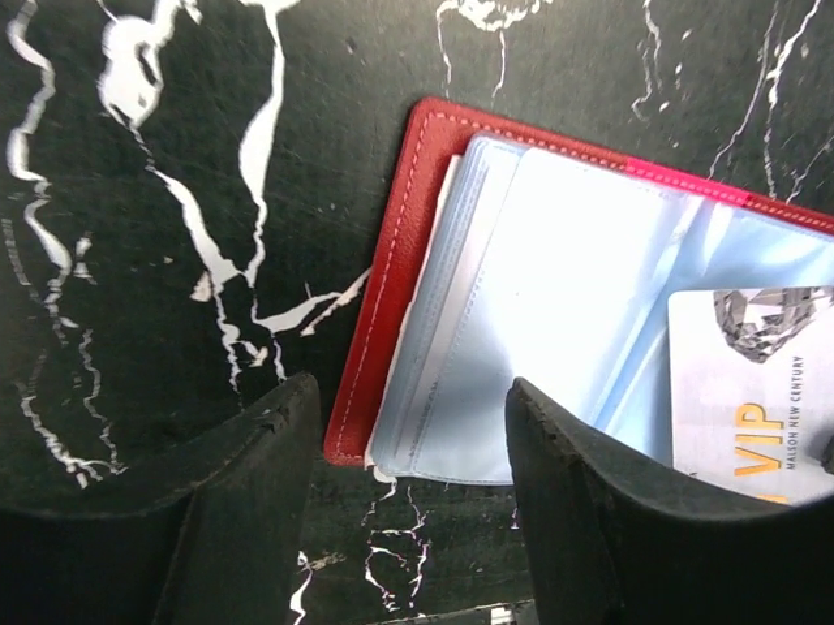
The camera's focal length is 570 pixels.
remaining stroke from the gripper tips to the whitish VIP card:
0.9 centimeters
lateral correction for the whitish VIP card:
right by 10.2 centimeters
